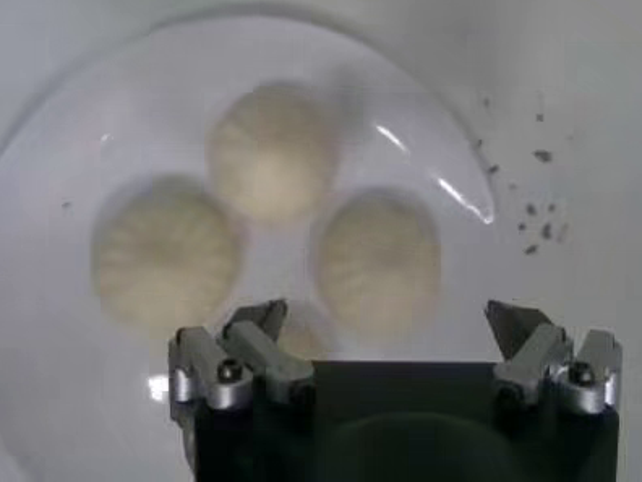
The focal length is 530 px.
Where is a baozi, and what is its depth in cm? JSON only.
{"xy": [273, 153], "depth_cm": 33.1}
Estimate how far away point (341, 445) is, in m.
0.13
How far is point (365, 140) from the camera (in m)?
0.34
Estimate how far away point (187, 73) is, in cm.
32.0
